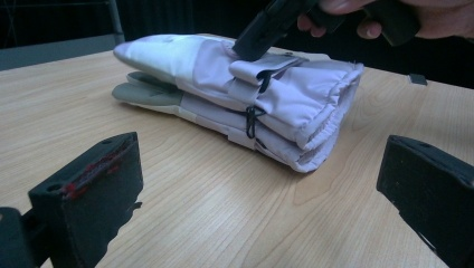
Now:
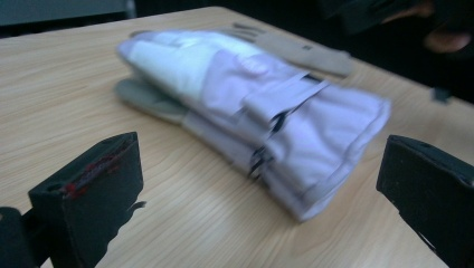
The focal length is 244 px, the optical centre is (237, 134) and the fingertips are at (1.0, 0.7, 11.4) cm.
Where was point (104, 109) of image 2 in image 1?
[103, 112]
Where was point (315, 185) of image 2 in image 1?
[305, 123]
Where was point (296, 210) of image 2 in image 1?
[292, 159]
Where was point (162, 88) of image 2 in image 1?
[158, 76]
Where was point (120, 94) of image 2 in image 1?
[117, 97]
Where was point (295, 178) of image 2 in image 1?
[284, 120]
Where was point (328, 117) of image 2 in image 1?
[308, 76]
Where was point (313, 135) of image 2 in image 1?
[297, 90]
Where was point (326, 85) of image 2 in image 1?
[304, 59]
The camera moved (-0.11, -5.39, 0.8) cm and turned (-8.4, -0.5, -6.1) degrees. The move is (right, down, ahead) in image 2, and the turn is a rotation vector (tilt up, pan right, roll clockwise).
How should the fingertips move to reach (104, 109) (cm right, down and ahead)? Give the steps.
Match in image 1: (103, 112)
Lens distortion: small
With the camera's turn undone = (103, 112) rotated by (8.4, 0.5, 6.1) degrees = (107, 61)
Shift in y = 61 - 109 = -48 px
Pixels from centre = 61 - 134 = -73 px
Depth = (focal length * move down - pixels from centre * move ahead) / shift = (244 * (-5.39) - (-73) * 0.8) / (-48) = (-1315.16 - (-58.4)) / (-48) = -1256.76 / (-48) = 26.2 cm
Right of the camera = (x - centre x) * depth / focal length = (104 - 237) * 26.2 / 244 = -14.3 cm
Down from the camera = (y - centre y) * depth / focal length = (109 - 134) * 26.2 / 244 = -2.7 cm
From the fingertips = (right, down, depth) - fingertips = (-14.3, -2.7, 26.2) - (1.0, 0.7, 11.4) = (-15.3, -3.4, 14.8) cm
Between the fingers? no
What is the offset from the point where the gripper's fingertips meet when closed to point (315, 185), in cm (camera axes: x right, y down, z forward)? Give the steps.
Match in image 1: (305, 123)
Lens distortion: small
With the camera's turn undone = (305, 123) rotated by (8.4, 0.5, 6.1) degrees = (311, 94)
Shift in y = 94 - 185 = -91 px
Pixels from centre = 94 - 134 = -40 px
Depth = (focal length * move down - pixels from centre * move ahead) / shift = (244 * (-5.39) - (-40) * 0.8) / (-91) = (-1315.16 - (-32)) / (-91) = -1283.16 / (-91) = 14.1 cm
Right of the camera = (x - centre x) * depth / focal length = (315 - 237) * 14.1 / 244 = 4.5 cm
Down from the camera = (y - centre y) * depth / focal length = (185 - 134) * 14.1 / 244 = 2.9 cm
From the fingertips = (right, down, depth) - fingertips = (4.5, 2.9, 14.1) - (1.0, 0.7, 11.4) = (3.5, 2.2, 2.7) cm
Between the fingers? no
